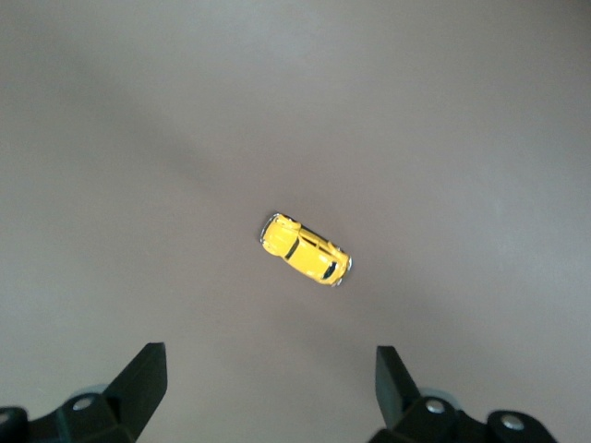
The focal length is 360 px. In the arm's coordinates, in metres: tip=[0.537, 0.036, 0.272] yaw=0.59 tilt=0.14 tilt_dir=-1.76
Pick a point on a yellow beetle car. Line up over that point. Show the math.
Yellow beetle car: at (286, 239)
Spot straight below the gripper: (308, 224)
Error right in the image ≈ -0.023 m
Error up in the image ≈ -0.011 m
Image right, in the arm's axes = (cos(yaw), sin(yaw)) = (cos(0.59), sin(0.59)) = (0.831, 0.556)
Image up, in the arm's axes = (-sin(yaw), cos(yaw)) = (-0.556, 0.831)
Move = error right × image right + error up × image up = -0.023 × (0.831, 0.556) + (-0.011) × (-0.556, 0.831) = (-0.013, -0.022) m
New position = tip + move = (0.537, 0.036) + (-0.013, -0.022) = (0.524, 0.014) m
Length of the move = √((-0.013)² + (-0.022)²) = 0.026 m
Already lined up (within 0.02 m)? 0.026 ≥ 0.02, so no
